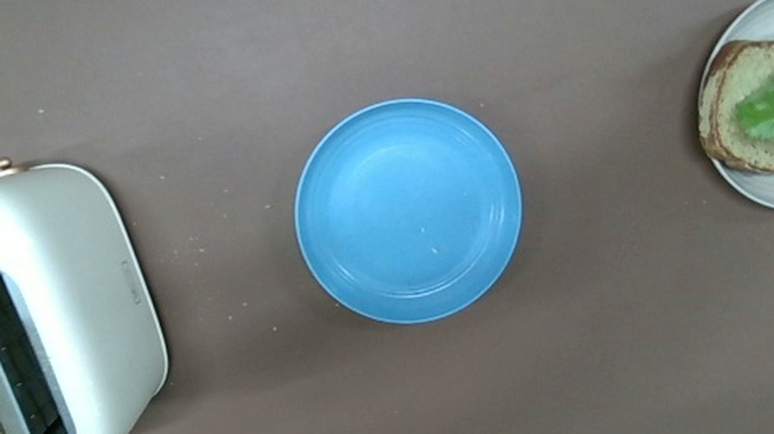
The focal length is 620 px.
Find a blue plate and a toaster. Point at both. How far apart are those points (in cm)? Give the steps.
Blue plate: at (407, 195), depth ≈ 55.7 cm
Toaster: at (21, 251), depth ≈ 40.1 cm
Offset across the image ≈ 27.2 cm
Depth offset = 55.7 - 40.1 = 15.6 cm
Distance = √(offset across the image² + depth offset²) = √(27.2² + 15.6²) = 31.4 cm
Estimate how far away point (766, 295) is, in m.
0.587
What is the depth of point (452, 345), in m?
0.589
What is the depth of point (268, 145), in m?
0.553
